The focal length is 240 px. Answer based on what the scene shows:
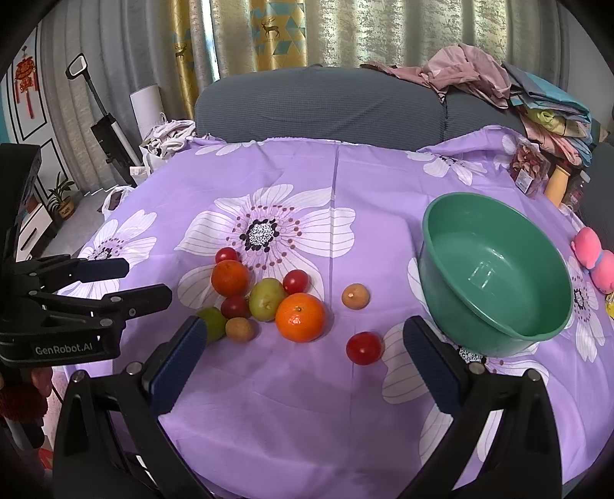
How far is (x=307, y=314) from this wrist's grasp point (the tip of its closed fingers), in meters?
0.066

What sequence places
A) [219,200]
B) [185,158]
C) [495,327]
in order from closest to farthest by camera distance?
[495,327], [219,200], [185,158]

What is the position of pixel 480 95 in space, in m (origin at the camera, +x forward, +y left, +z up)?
(0.404, -0.472, 0.428)

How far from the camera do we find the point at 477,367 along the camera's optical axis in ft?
0.202

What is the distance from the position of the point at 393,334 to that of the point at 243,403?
0.141 metres

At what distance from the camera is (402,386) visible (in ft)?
0.504

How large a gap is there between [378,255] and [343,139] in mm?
439

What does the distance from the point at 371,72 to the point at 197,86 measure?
0.841 metres

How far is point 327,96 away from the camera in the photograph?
1.732 feet

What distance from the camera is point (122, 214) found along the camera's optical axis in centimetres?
38.6

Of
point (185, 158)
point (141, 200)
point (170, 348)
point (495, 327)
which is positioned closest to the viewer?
point (170, 348)

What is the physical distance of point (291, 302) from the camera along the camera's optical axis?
0.661 feet

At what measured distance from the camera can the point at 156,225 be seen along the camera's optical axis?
0.345m

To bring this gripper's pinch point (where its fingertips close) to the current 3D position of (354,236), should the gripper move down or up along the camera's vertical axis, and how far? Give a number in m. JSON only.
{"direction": "up", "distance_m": 0.054}

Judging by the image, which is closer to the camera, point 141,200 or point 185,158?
point 141,200

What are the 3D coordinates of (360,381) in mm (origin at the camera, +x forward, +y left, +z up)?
(172, -44, -108)

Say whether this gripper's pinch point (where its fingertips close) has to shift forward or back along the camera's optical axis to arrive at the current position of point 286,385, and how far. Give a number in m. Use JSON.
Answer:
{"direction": "forward", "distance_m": 0.045}

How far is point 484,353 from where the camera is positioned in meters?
0.157

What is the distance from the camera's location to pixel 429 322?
0.603 feet

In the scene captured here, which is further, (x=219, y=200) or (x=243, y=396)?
(x=219, y=200)

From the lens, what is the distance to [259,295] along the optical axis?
0.218 meters

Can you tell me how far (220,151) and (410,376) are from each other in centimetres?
61.0

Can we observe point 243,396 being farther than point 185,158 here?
No

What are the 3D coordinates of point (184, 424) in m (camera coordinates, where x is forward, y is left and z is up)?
(0.127, 0.095, -0.134)

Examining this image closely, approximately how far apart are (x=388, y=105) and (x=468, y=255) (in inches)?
17.70

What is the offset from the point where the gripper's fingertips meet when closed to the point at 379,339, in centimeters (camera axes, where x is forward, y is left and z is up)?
(5.4, -5.9, -3.8)

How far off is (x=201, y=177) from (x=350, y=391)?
47.0cm
